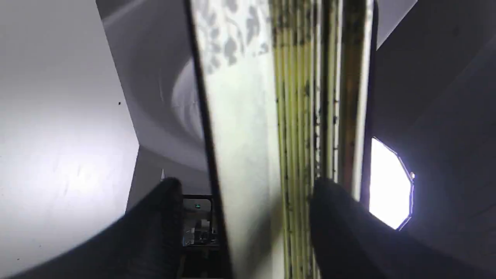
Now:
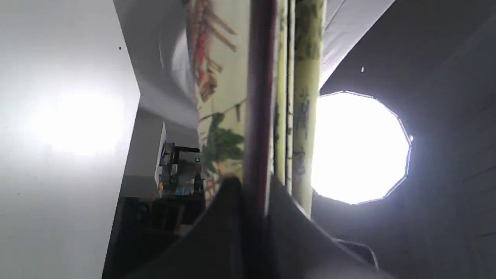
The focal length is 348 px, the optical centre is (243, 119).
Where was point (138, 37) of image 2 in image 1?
[139, 83]
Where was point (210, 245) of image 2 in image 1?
on the gripper
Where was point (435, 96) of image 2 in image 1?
[434, 133]
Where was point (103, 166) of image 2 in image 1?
[102, 214]
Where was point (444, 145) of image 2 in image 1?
[447, 182]
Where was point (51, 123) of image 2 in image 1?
[54, 174]
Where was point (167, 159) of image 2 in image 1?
hidden
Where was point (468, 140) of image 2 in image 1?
[470, 176]
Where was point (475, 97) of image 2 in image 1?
[473, 133]
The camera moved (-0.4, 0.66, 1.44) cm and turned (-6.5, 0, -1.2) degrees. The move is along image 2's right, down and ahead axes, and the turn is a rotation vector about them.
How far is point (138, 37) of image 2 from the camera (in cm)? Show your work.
Same point in image 1: (139, 83)
Lens distortion: small
Corrected for the turn = (139, 83) rotated by (6.5, 0, 1.2) degrees = (138, 40)
Parallax in y = 40 - 37 = 3 px, too small to triangulate
Depth: about 150.6 cm
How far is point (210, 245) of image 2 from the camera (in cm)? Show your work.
Same point in image 1: it moves with the camera, so can't triangulate
Depth: about 7.5 cm
